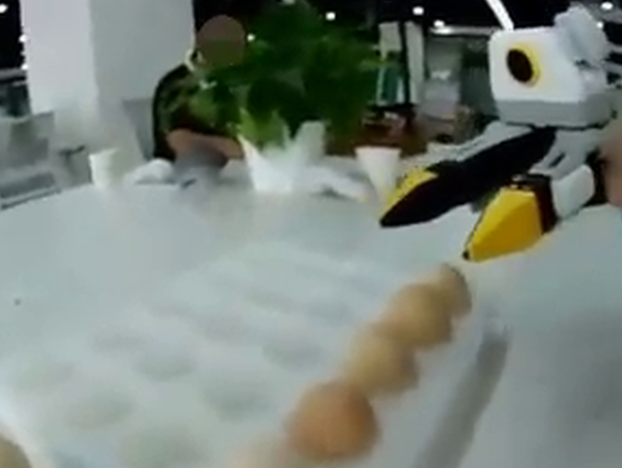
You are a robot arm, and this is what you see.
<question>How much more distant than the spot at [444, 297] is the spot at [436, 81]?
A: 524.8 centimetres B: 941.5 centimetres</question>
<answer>A: 524.8 centimetres</answer>
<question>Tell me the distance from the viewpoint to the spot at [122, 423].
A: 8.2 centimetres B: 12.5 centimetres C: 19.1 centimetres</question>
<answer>C: 19.1 centimetres</answer>
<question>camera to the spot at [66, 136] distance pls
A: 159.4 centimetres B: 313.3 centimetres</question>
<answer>B: 313.3 centimetres</answer>
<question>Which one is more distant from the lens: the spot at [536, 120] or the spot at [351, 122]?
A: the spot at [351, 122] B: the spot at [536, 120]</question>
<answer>A: the spot at [351, 122]</answer>
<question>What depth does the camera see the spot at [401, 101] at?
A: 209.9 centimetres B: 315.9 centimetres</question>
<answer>A: 209.9 centimetres</answer>
